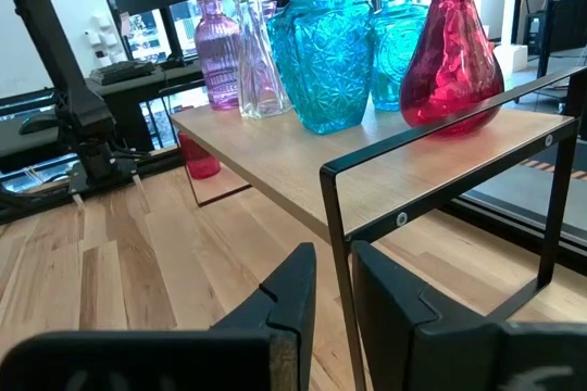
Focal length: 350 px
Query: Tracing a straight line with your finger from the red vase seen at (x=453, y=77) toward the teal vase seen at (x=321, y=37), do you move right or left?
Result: left
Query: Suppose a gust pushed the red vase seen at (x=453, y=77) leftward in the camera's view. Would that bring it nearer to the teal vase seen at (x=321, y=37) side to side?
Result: yes
